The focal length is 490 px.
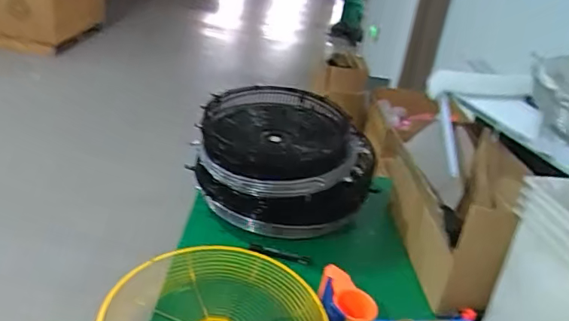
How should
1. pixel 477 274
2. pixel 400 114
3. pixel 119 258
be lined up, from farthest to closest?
1. pixel 400 114
2. pixel 119 258
3. pixel 477 274

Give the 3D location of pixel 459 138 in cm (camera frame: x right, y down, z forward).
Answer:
(45.5, -5.8, 126.5)

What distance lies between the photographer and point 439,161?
3.916 feet

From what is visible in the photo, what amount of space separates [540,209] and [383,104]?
73.20 inches

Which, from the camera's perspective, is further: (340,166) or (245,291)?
(340,166)

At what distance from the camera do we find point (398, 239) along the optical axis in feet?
3.875

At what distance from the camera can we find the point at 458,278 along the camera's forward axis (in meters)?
0.938

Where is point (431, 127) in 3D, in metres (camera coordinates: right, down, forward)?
(0.356, -0.079, 1.175)

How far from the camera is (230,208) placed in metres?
1.127

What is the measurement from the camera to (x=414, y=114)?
2.417 metres

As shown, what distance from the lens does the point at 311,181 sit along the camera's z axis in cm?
105.3

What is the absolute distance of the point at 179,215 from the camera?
1.903 metres

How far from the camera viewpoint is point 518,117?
1191 millimetres

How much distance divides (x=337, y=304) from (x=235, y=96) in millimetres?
605

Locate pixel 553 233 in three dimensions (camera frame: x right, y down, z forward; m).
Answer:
(0.415, 0.113, 0.750)

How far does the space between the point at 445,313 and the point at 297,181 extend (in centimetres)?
39.5

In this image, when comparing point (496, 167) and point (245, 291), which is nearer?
point (245, 291)

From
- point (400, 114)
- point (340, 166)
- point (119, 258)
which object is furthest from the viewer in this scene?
point (400, 114)

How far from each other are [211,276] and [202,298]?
59 millimetres

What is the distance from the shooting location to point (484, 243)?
35.16 inches

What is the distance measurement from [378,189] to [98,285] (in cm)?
150.5

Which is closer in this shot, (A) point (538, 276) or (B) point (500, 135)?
(A) point (538, 276)

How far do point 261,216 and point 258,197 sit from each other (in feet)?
0.151
